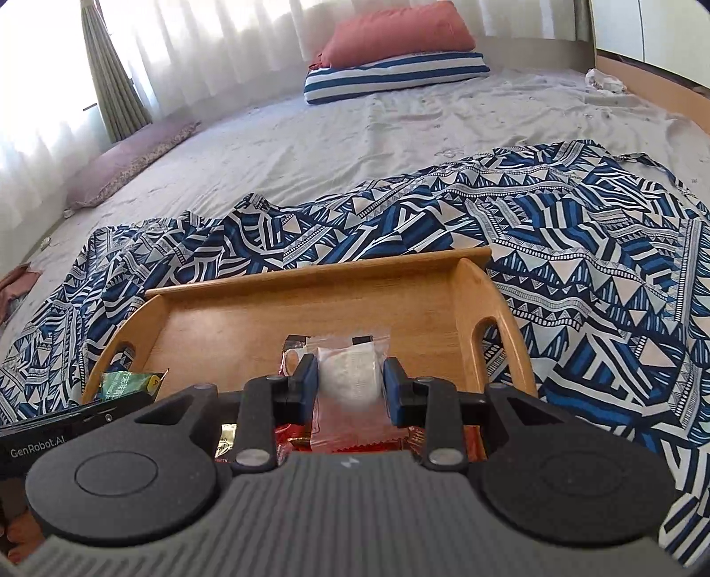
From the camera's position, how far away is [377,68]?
3.025 ft

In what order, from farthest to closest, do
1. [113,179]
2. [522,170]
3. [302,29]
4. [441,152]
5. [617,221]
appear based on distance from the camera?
[302,29] > [113,179] > [441,152] > [522,170] > [617,221]

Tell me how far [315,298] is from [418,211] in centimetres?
17.0

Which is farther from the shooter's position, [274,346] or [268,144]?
[268,144]

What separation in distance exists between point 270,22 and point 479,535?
5.336 feet

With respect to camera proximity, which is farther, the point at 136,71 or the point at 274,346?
the point at 136,71

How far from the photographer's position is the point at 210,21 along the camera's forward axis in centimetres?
105.5

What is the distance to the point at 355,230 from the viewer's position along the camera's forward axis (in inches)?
14.80

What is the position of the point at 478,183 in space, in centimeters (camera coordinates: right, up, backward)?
(16.6, 13.1, -39.7)

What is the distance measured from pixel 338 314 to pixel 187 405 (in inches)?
8.05

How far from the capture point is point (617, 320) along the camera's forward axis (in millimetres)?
207

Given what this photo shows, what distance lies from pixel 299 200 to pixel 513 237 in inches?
11.67

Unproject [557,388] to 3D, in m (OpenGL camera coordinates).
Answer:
(0.141, -0.072, -0.187)

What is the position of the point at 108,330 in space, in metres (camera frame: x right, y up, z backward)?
(-0.315, -0.061, -0.342)

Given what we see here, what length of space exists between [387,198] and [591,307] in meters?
0.272

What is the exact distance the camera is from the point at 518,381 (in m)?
0.169

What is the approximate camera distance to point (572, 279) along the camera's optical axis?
24.1 centimetres

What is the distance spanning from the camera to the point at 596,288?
23.0cm

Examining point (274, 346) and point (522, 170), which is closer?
point (274, 346)

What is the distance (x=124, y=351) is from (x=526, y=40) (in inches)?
65.96

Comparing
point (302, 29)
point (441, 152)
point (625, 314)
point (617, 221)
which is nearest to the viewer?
point (625, 314)

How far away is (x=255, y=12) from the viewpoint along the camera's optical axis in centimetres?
104.7

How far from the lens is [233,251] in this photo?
0.384 meters
